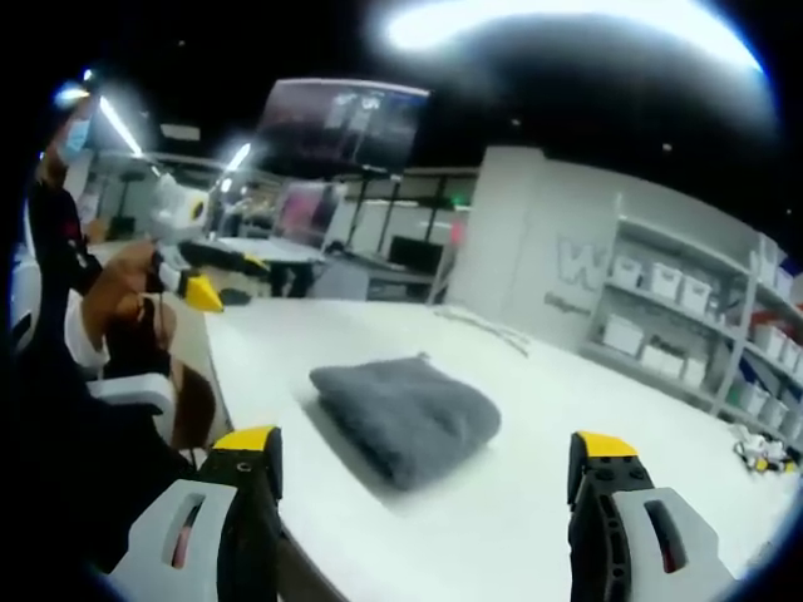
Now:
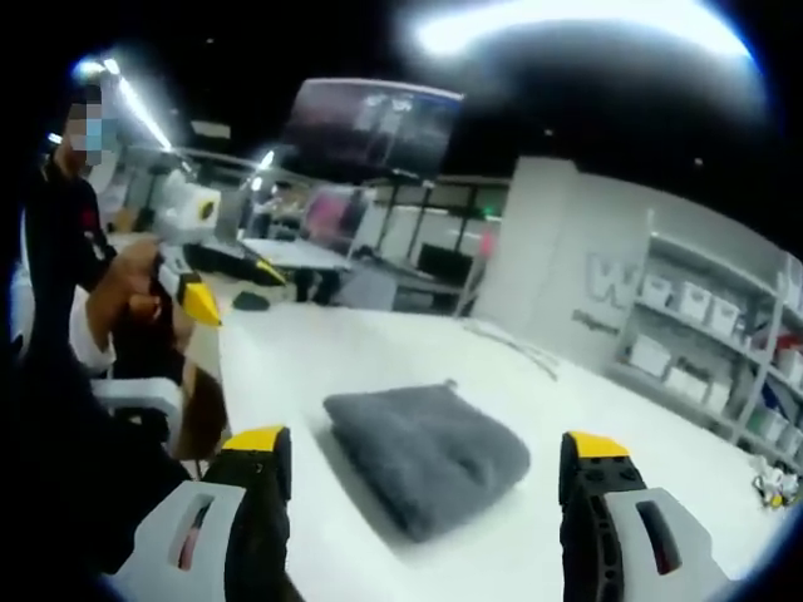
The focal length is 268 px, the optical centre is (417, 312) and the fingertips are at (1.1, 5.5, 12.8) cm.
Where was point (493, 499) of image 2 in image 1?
[468, 452]
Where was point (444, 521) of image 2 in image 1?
[426, 468]
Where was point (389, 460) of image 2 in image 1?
[372, 420]
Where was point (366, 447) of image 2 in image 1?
[351, 409]
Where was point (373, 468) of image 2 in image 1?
[358, 427]
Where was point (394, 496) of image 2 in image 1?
[378, 447]
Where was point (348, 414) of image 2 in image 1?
[333, 383]
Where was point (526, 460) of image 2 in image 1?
[496, 419]
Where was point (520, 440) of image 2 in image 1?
[490, 401]
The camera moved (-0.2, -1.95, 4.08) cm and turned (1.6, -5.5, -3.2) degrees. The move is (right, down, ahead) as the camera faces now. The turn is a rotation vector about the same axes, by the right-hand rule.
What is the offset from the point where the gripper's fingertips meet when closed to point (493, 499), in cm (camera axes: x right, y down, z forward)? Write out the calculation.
Same point in image 1: (468, 452)
Lens distortion: too large to triangulate
Estimated depth ≈ 20.2 cm
Right of the camera ≈ 7.2 cm
Down from the camera ≈ 17.9 cm
Offset = (right, down, depth) - fingertips = (7.2, 17.9, 20.2) - (1.1, 5.5, 12.8) = (6.1, 12.4, 7.4) cm
Between the fingers? no
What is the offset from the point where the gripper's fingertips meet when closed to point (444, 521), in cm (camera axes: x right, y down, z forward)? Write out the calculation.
Same point in image 1: (426, 468)
Lens distortion: too large to triangulate
Estimated depth ≈ 16.4 cm
Right of the camera ≈ 2.1 cm
Down from the camera ≈ 16.6 cm
Offset = (right, down, depth) - fingertips = (2.1, 16.6, 16.4) - (1.1, 5.5, 12.8) = (1.0, 11.1, 3.6) cm
Between the fingers? no
